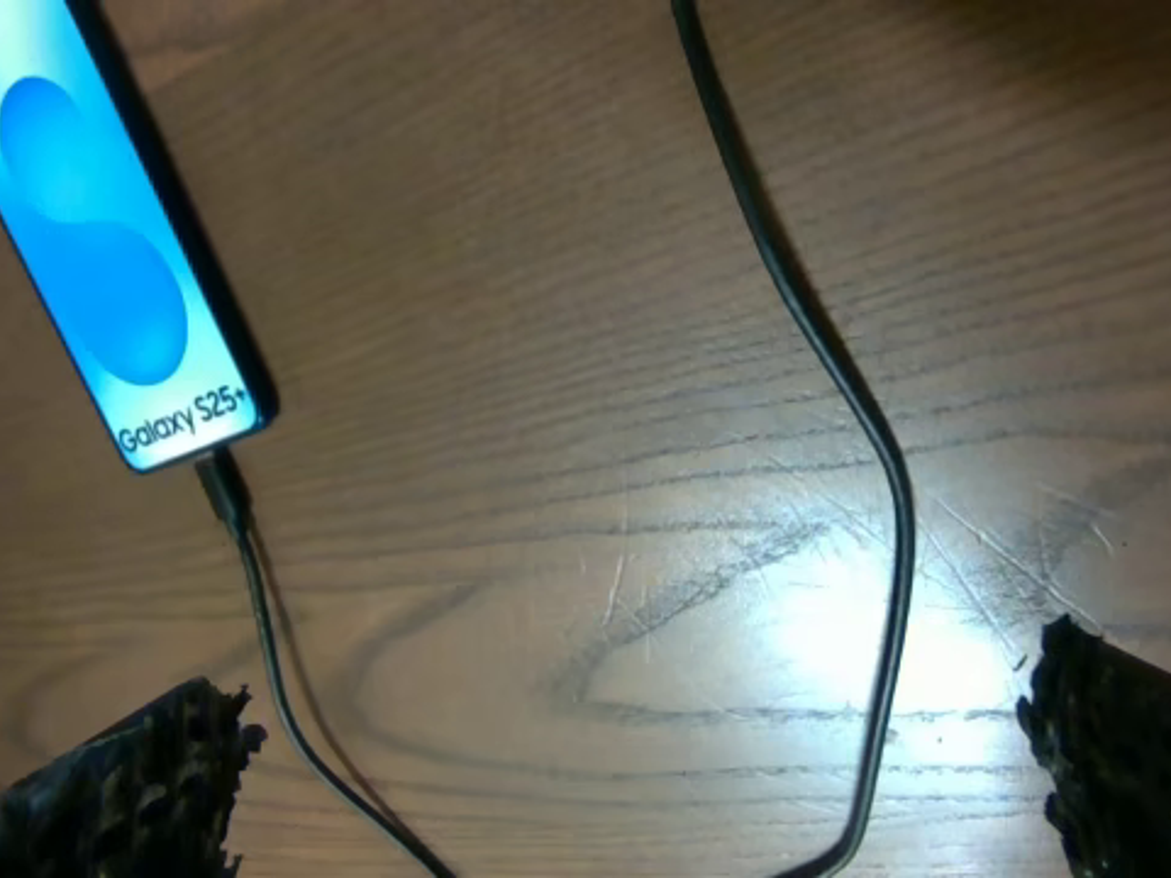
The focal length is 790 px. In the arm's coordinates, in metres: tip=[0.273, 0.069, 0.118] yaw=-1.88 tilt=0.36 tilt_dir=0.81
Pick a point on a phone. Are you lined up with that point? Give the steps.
Phone: pixel (23, 64)
Going straight down, the gripper lands at: (765, 443)
Offset right in the image ≈ -0.234 m
Offset up in the image ≈ 0.104 m
Image right, in the arm's axes = (cos(yaw), sin(yaw)) = (cos(-1.88), sin(-1.88)) = (-0.304, -0.953)
Image up, in the arm's axes = (-sin(yaw), cos(yaw)) = (0.953, -0.304)
Move = offset right × image right + offset up × image up = -0.234 × (-0.304, -0.953) + 0.104 × (0.953, -0.304) = (0.170, 0.191) m
New position = tip + move = (0.273, 0.069) + (0.170, 0.191) = (0.443, 0.260) m
Length of the move = √(0.170² + 0.191²) = 0.256 m
Lined up (within 0.02 m)? 0.256 ≥ 0.02, so no
